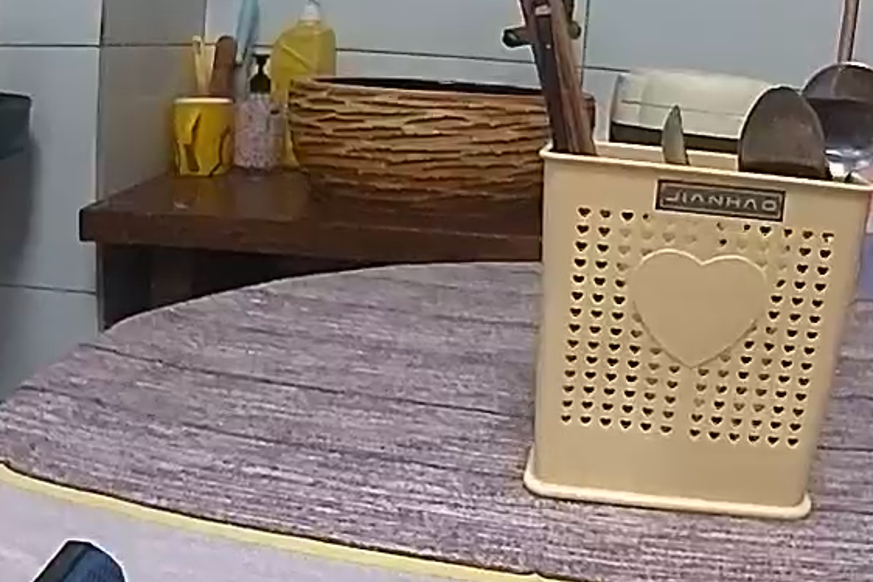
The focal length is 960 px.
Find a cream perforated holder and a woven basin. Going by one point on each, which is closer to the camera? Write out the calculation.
Cream perforated holder: at (695, 297), depth ≈ 39.3 cm
Woven basin: at (367, 135), depth ≈ 103.8 cm
Compare the depths: 39.3 < 103.8
Closer: cream perforated holder
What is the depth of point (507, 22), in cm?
141.7
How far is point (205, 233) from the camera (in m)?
1.007
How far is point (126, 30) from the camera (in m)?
1.086
